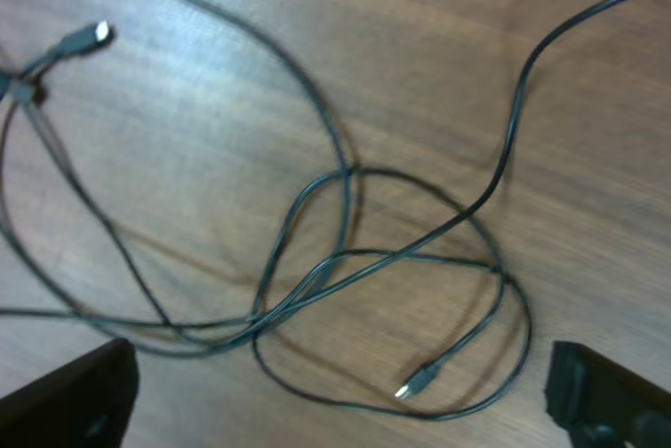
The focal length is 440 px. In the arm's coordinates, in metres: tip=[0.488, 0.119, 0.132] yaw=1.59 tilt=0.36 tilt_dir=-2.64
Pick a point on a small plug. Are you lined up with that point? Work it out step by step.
Small plug: at (422, 379)
Spot straight below the gripper: (396, 237)
Offset right in the picture ~ 0.016 m
Offset up in the picture ~ -0.076 m
Picture right, in the arm's axes = (cos(yaw), sin(yaw)) = (cos(1.59), sin(1.59)) = (-0.019, 1.000)
Picture up, in the arm's axes = (-sin(yaw), cos(yaw)) = (-1.000, -0.019)
Move = offset right * picture right + offset up * picture up = 0.016 * (-0.019, 1.000) + (-0.076) * (-1.000, -0.019) = (0.076, 0.017) m
New position = tip + move = (0.488, 0.119) + (0.076, 0.017) = (0.564, 0.136) m
Length of the move = sqrt(0.076**2 + 0.017**2) = 0.078 m
Lined up (within 0.02 m)? 0.078 >= 0.02, so no
